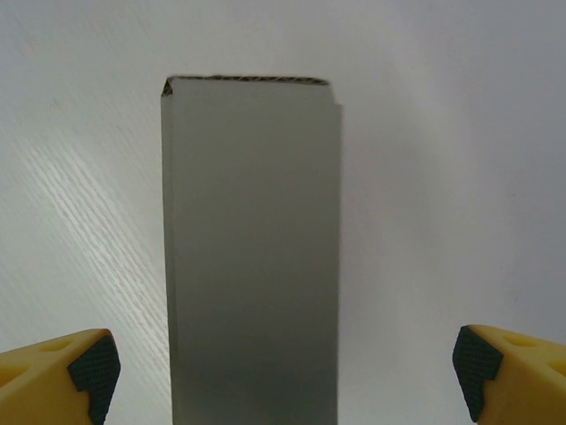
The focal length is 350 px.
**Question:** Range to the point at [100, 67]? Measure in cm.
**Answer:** It's roughly 17.8 cm from the lens.

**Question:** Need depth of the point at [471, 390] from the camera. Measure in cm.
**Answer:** 8.7 cm or so.

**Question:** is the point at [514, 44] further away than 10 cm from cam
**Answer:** yes

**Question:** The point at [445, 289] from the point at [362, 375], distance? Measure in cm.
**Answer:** roughly 6.9 cm

